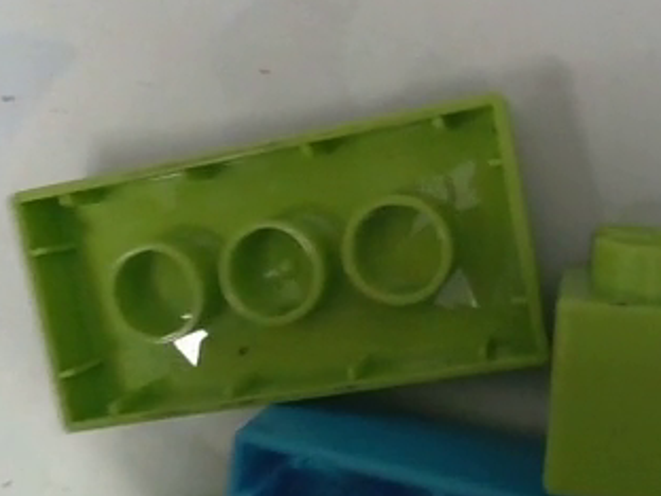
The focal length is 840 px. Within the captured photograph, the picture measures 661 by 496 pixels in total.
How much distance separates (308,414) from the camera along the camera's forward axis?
0.10m

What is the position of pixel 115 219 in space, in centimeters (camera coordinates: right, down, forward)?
(-2.8, -0.4, 11.4)

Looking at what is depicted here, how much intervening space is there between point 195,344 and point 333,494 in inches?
1.10

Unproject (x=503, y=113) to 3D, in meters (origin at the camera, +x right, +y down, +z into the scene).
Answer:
(0.019, -0.015, 0.092)

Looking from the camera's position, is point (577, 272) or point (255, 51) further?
point (255, 51)

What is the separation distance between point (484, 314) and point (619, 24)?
3.9 cm

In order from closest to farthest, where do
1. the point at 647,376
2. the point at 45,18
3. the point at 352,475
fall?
the point at 647,376 → the point at 352,475 → the point at 45,18

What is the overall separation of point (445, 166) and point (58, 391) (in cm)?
5.7

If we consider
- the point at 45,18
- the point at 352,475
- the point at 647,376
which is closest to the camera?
the point at 647,376

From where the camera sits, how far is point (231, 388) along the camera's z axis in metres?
0.11

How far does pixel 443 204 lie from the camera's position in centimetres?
10.1

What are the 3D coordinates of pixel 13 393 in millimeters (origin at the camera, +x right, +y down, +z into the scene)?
(-47, 22, 131)

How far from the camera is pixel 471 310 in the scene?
102 mm

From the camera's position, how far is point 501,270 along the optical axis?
101mm

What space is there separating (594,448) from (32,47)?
9.4 cm

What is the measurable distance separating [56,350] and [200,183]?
0.03 m

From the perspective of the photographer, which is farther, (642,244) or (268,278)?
(268,278)

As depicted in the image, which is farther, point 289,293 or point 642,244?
point 289,293

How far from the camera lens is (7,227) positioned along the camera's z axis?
0.418ft

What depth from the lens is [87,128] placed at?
0.12 m

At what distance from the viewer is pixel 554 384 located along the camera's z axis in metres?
0.08

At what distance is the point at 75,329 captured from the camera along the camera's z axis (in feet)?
0.38

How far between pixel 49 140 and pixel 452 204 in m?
0.06
